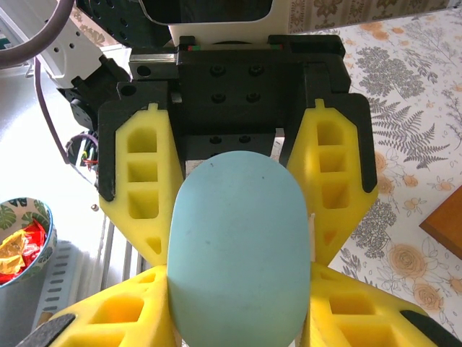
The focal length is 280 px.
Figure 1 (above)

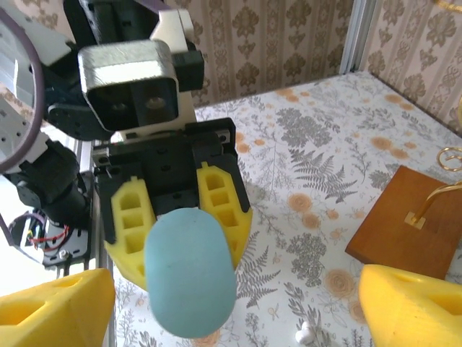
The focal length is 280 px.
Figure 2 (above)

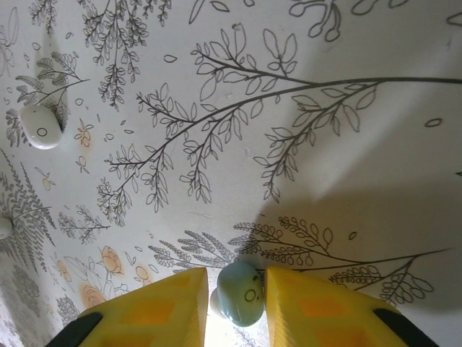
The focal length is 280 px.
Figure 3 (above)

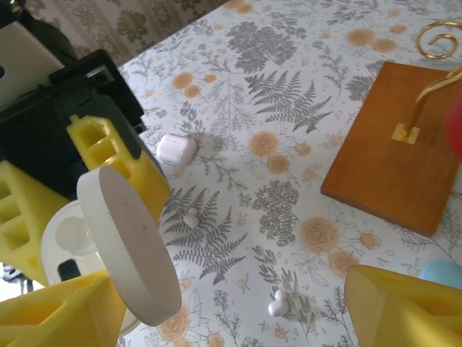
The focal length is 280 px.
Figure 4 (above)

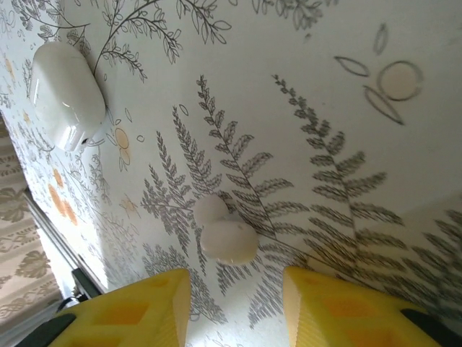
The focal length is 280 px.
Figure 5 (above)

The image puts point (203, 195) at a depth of 11 cm.
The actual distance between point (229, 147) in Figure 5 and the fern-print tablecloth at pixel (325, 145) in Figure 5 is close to 3 cm.
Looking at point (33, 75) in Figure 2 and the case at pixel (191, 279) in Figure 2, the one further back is point (33, 75) in Figure 2.
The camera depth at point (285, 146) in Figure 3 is 8 cm.
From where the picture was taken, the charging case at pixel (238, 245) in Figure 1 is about 8 cm away.
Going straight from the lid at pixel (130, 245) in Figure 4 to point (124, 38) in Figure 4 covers 67 cm.
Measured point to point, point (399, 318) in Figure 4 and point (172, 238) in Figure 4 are 33 cm apart.
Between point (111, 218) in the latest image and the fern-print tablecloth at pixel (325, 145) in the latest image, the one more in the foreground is the fern-print tablecloth at pixel (325, 145) in the latest image.
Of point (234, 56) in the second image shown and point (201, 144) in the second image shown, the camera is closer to point (201, 144) in the second image shown.
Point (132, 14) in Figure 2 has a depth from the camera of 20 cm.
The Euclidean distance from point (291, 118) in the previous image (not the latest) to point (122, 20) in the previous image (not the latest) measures 45 cm.
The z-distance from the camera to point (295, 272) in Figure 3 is 8 cm.
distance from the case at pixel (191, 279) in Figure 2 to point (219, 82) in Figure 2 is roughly 71 cm
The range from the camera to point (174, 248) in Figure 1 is 8 cm.
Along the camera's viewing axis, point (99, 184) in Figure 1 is 10 cm out.
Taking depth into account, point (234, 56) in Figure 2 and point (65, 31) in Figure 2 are 39 cm apart.
